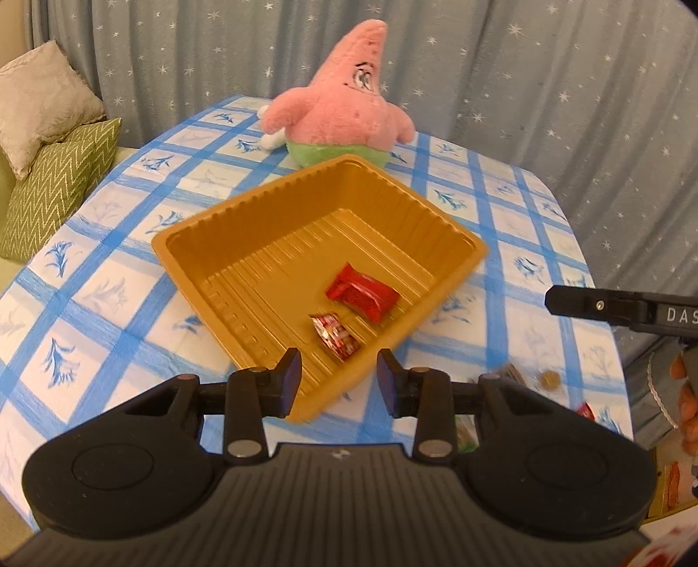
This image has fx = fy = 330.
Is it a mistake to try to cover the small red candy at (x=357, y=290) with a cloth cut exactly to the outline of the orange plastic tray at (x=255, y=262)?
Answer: No.
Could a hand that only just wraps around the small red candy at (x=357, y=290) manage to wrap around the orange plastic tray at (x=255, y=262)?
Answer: No.
